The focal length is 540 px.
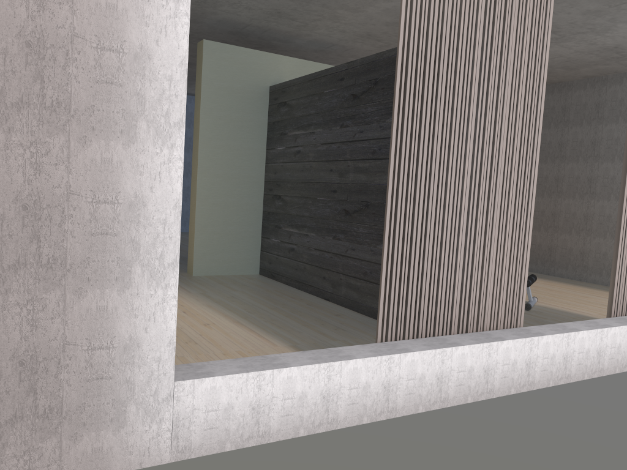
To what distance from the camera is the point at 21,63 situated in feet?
5.43

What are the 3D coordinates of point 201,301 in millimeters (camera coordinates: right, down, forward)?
(-955, 568, 4642)

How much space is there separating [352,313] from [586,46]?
160 inches

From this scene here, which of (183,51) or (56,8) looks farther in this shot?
(183,51)

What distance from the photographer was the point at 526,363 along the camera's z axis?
3034 mm

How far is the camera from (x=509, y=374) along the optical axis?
2969mm

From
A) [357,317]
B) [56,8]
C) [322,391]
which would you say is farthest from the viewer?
[357,317]

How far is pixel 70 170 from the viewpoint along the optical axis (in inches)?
69.1

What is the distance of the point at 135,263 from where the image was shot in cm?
189

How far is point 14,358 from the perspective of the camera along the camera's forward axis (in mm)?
1728

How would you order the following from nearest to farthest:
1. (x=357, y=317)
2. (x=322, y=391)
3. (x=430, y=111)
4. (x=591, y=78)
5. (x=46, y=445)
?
(x=46, y=445) → (x=322, y=391) → (x=430, y=111) → (x=357, y=317) → (x=591, y=78)

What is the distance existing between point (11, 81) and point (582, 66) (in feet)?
22.6

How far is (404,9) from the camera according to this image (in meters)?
2.62

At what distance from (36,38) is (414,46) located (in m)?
1.72

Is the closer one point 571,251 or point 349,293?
point 349,293

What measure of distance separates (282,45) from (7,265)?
5.61 m

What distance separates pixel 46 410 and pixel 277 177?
14.3 ft

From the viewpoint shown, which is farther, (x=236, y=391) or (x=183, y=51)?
(x=236, y=391)

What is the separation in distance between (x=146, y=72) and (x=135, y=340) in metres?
0.93

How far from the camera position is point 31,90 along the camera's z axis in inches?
66.0

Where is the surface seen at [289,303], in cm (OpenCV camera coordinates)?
(-21, 60, 480)

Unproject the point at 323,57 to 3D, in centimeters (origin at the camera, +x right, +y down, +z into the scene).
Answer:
(13, -235, 719)

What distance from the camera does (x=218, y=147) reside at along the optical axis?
5.89 metres
